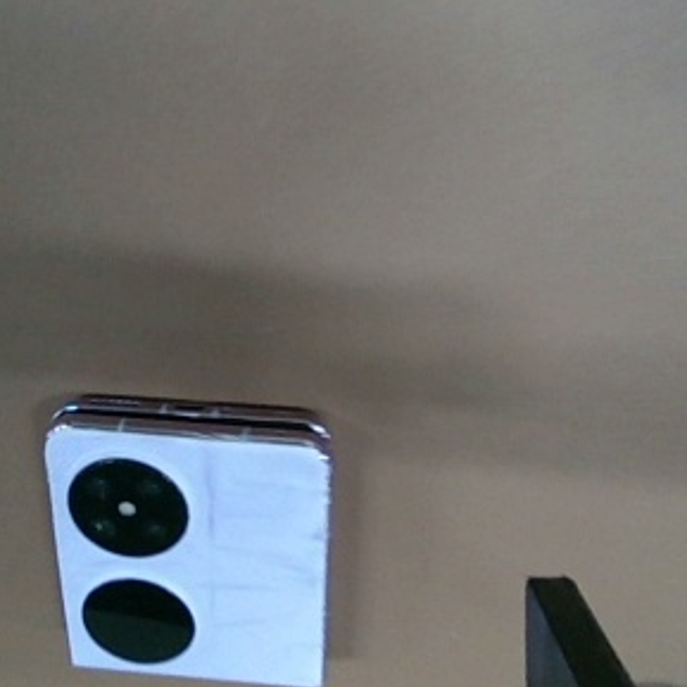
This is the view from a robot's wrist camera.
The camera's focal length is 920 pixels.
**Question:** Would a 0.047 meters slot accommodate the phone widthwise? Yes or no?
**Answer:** no

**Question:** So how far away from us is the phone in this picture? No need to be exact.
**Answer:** 0.23 meters

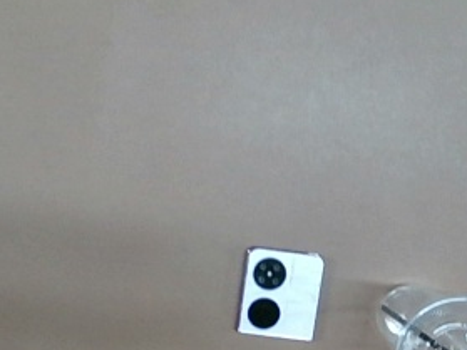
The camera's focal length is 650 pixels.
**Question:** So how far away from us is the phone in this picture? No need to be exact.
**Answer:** 0.63 meters

